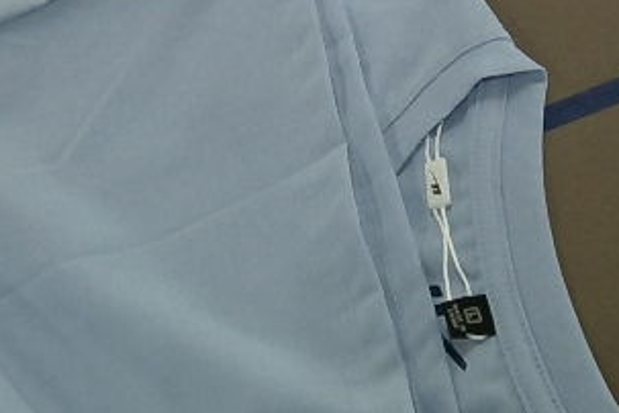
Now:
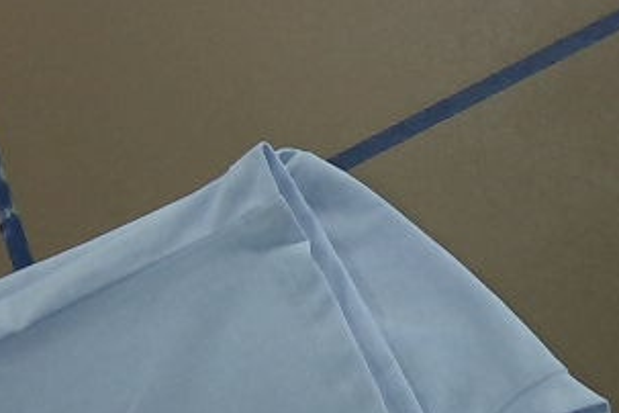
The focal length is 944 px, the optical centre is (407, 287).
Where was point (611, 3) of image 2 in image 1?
out of view
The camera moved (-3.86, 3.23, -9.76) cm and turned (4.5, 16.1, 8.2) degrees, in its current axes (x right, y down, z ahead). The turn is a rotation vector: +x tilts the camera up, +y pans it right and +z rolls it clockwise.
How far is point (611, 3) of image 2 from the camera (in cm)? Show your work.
Match in image 1: out of view, so can't triangulate
Depth: about 43.0 cm
